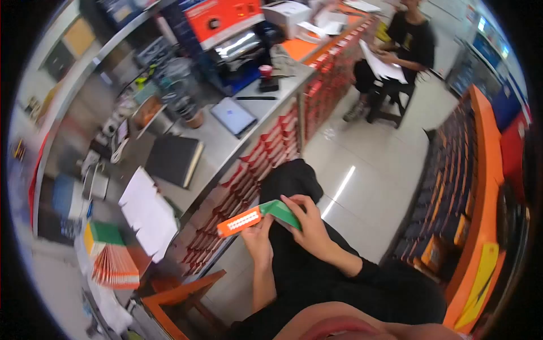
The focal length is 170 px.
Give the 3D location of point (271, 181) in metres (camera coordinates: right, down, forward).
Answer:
(-0.006, 0.043, 0.576)

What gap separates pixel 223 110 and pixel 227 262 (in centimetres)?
106.2

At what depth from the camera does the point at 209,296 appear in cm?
101.1

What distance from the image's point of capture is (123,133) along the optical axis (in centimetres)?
58.2

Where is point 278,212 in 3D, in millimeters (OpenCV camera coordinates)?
(11, 97, 369)

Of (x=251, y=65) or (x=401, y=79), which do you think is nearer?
(x=251, y=65)

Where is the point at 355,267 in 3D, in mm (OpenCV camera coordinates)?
(186, 225, 314)

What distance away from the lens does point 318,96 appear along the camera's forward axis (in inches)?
34.89

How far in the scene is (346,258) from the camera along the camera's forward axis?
0.323m

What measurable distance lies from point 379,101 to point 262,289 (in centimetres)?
153.8

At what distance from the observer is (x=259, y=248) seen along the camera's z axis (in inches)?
13.26

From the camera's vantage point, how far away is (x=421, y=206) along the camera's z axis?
0.791 metres

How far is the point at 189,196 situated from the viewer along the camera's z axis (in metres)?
0.425

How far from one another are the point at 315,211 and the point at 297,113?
55.6cm

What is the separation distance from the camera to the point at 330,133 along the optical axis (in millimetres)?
1350

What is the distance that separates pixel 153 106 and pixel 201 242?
0.668m

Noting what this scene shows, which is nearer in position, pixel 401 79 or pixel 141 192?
pixel 141 192

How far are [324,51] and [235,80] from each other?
501mm

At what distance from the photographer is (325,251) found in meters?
0.321

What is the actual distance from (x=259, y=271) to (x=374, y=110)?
146.2 centimetres
